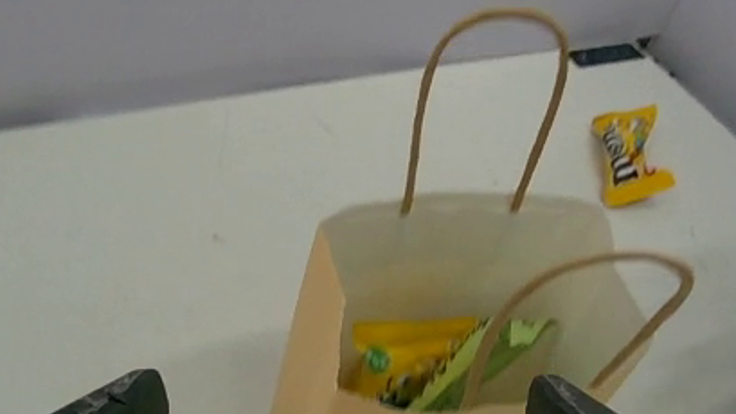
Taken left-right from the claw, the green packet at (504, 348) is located 3 inches to the right.
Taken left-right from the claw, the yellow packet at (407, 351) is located 1 inch to the right.
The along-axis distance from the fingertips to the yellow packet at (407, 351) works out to 5 inches.
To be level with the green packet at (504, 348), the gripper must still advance 5 inches.
